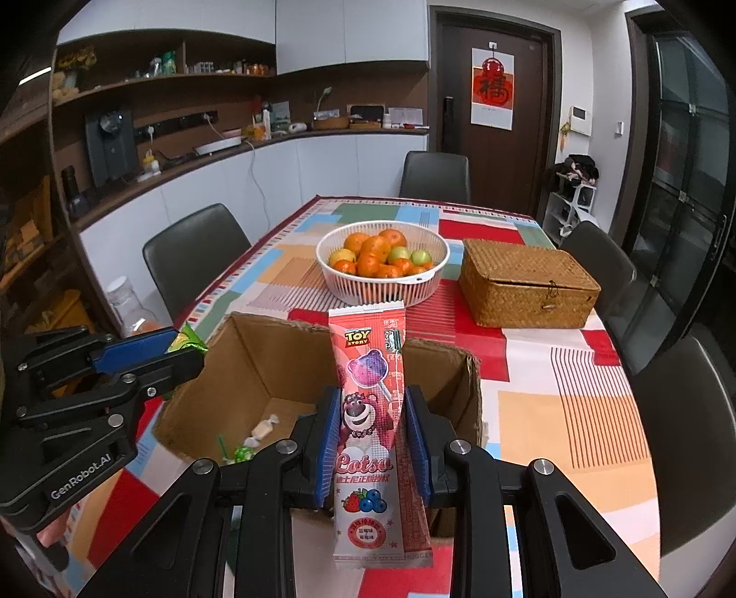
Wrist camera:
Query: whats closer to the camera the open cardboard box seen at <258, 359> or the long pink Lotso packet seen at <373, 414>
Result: the long pink Lotso packet
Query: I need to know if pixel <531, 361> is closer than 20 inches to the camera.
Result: yes
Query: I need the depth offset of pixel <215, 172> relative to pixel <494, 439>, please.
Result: 29.3 inches
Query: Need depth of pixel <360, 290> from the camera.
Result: 18.5 inches
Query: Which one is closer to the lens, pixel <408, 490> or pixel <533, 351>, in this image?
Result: pixel <408, 490>
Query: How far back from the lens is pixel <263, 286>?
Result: 22.4 inches
